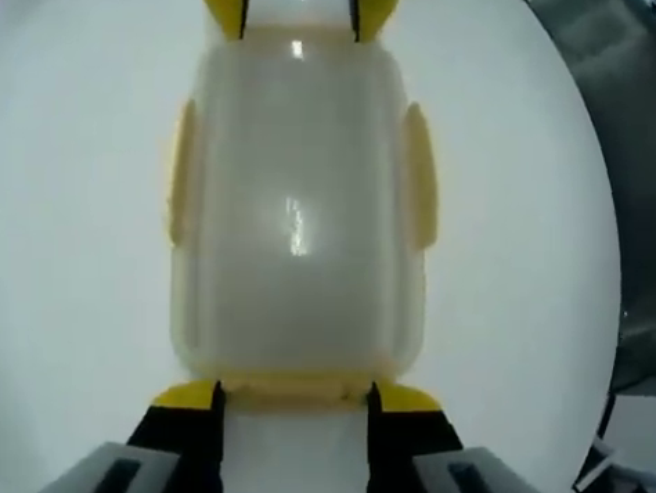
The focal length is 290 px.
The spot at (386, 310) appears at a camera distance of 0.128 meters.
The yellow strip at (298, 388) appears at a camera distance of 0.116 meters.
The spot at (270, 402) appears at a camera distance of 0.116 meters.
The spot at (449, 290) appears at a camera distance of 0.134 meters.
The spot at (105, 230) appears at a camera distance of 0.118 meters.
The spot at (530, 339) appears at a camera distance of 0.137 meters.
